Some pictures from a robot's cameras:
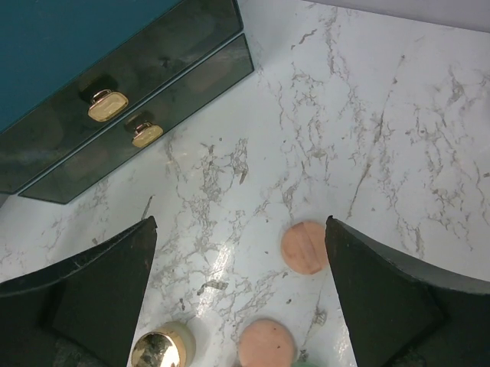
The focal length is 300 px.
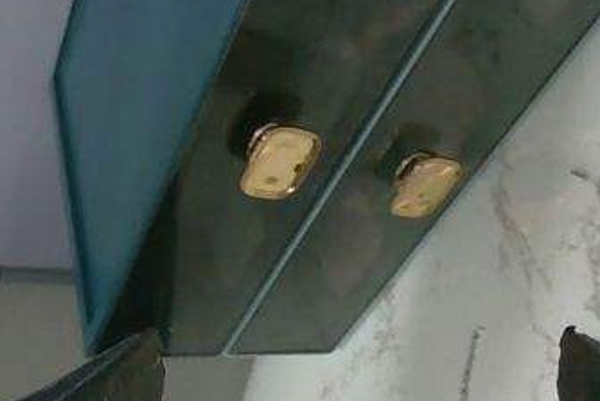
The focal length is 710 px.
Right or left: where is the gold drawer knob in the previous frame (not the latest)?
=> left
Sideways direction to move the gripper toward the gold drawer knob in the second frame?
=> right
